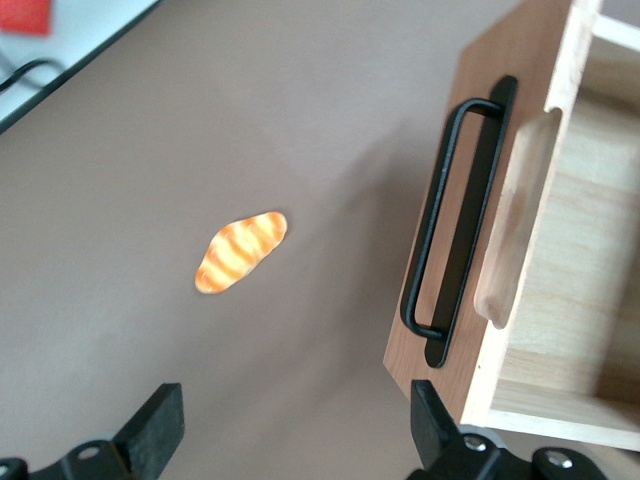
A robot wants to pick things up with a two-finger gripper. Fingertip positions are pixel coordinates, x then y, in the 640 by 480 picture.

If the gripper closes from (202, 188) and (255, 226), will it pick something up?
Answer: No

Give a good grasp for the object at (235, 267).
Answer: [[213, 224], [263, 270]]

